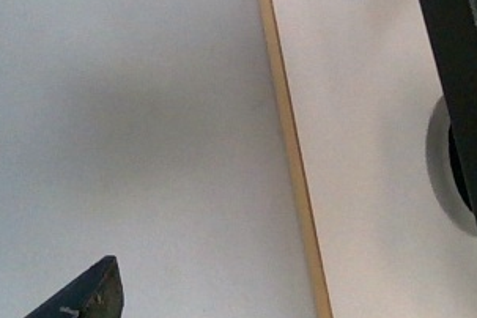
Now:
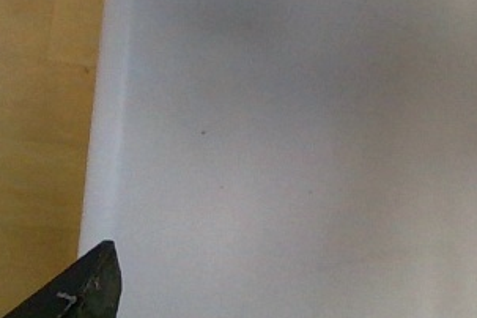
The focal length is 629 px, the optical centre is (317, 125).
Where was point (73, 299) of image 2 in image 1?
on the gripper
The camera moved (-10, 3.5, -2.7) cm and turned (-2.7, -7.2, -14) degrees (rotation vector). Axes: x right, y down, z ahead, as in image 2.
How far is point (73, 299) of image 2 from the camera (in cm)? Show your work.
In image 1: it moves with the camera, so can't triangulate
Depth by eye ≈ 8.5 cm
